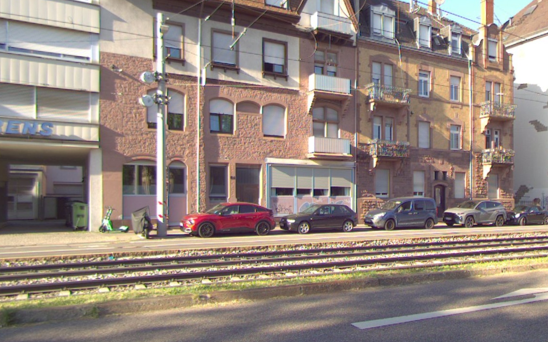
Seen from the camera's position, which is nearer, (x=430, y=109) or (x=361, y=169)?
(x=361, y=169)

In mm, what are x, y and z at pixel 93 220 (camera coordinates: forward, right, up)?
(24477, -8583, -2353)

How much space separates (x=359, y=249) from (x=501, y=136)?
26.7 meters

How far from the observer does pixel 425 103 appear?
1284 inches

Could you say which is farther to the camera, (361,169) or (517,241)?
(361,169)

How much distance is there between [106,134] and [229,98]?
6.57 metres

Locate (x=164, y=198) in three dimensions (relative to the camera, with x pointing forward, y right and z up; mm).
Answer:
(25738, -5542, -1411)

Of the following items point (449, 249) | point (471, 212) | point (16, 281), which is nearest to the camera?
point (16, 281)

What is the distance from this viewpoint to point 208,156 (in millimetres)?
26687

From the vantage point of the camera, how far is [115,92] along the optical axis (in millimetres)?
25089

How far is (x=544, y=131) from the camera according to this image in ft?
128

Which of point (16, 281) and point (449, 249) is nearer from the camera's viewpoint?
point (16, 281)

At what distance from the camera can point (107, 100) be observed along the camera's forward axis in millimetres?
24942

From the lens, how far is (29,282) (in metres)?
9.27

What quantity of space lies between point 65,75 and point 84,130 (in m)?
2.53

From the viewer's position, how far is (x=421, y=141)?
3255 cm

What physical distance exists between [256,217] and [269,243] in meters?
7.39

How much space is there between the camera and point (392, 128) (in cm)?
3133

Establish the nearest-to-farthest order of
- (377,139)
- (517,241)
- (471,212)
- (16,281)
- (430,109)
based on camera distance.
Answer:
(16,281)
(517,241)
(471,212)
(377,139)
(430,109)

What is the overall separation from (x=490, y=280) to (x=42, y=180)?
1821 inches

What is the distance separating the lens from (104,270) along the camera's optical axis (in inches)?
432

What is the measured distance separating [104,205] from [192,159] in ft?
15.6

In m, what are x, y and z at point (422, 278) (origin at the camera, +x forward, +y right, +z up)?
(7.90, 2.57, -1.79)
